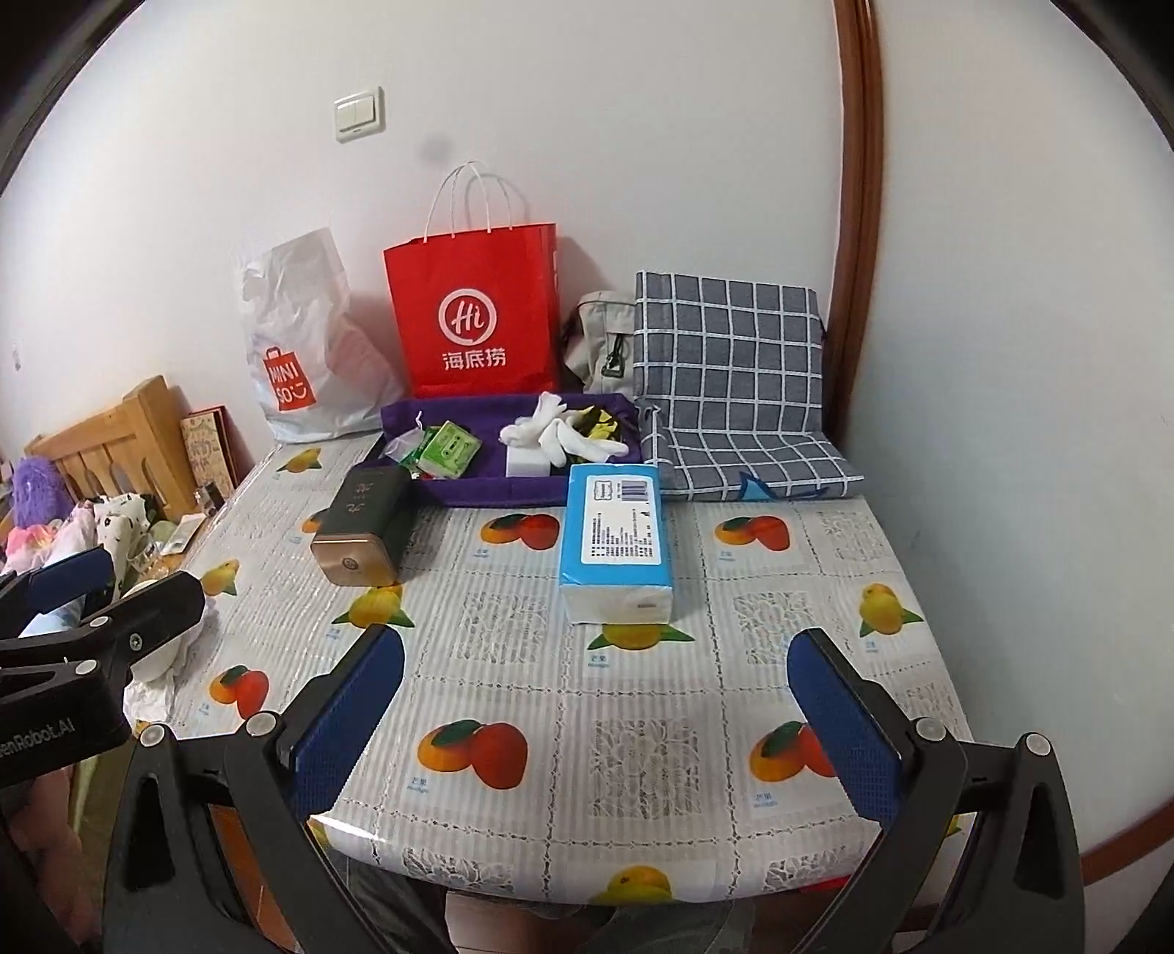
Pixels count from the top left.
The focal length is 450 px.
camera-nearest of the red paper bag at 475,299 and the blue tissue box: The blue tissue box
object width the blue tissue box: 9 cm
